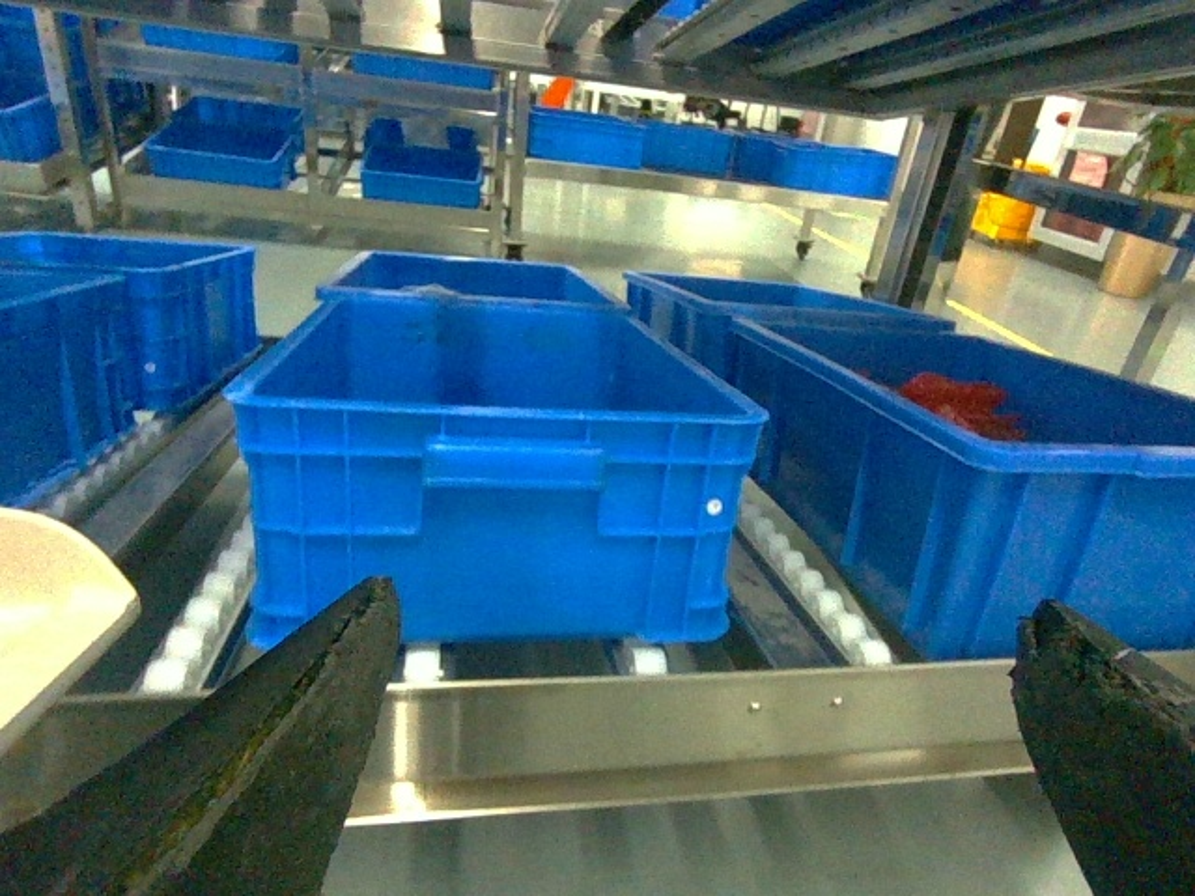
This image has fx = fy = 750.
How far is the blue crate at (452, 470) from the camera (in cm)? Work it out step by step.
Actual size ~ 29.3 cm
Edge pixels: (250, 473), (746, 466)
Size in pixels = sqrt((746 - 250)**2 + (473 - 466)**2) = 496 px
Distance = focal length * actual size / size in pixels = 750 * 29.3 / 496 = 44.3 cm
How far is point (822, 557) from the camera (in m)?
0.710
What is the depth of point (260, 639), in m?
0.460
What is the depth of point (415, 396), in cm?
84.1
